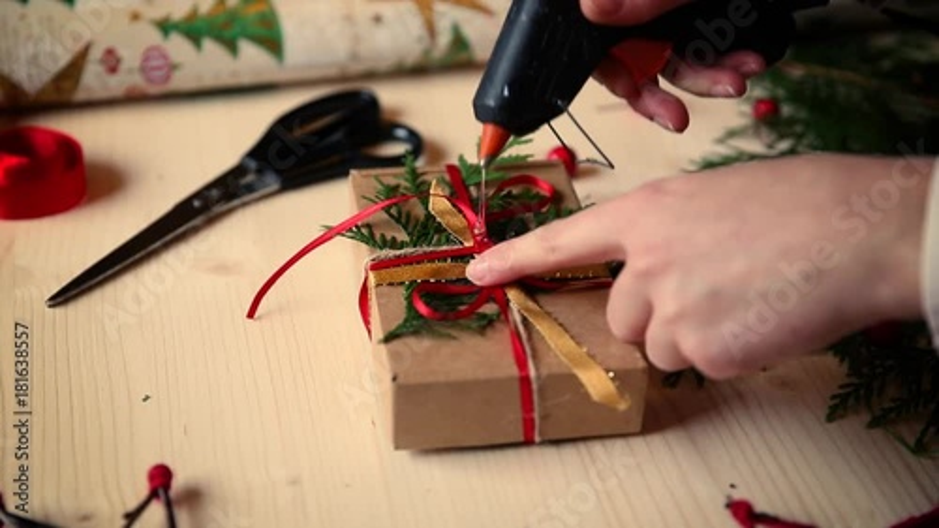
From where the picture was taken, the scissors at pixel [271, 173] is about 84 cm away.
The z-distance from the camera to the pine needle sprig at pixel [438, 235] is 75 cm.
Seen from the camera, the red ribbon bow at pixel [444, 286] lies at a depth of 72 cm.
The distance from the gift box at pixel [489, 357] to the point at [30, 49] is 31 cm.
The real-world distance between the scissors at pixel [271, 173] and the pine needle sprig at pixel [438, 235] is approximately 12 cm.
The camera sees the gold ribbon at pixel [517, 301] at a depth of 72 cm.
